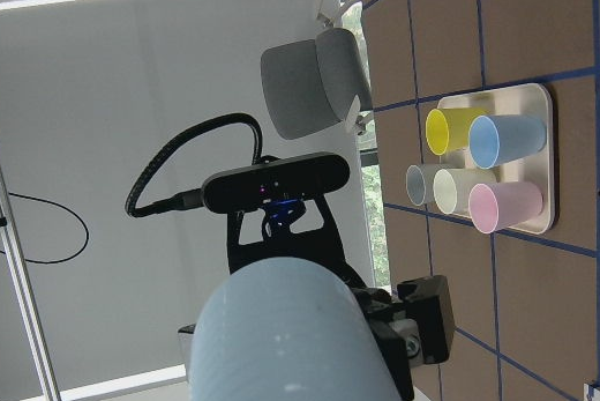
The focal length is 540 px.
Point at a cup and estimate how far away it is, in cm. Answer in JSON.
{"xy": [499, 205], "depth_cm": 77.0}
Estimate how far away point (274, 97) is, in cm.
215.3
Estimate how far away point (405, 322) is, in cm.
27.1
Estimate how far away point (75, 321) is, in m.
2.332
